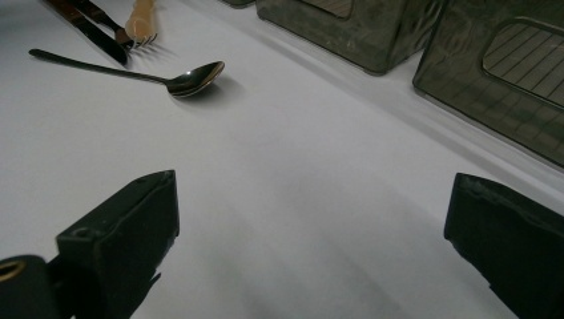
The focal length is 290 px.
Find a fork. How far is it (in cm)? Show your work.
Location: (140, 24)
Opposite edges: (127, 22), (153, 22)
Size in pixels = 153 - 127 = 26 px
Real size ≈ 2.1 cm
Depth = focal length · real size / size in pixels = 290 · 2.1 / 26 = 23.4 cm
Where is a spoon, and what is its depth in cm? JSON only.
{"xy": [186, 84], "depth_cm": 20.1}
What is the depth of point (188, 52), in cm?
24.6
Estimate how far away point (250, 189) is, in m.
0.153
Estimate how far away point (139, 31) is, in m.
0.243
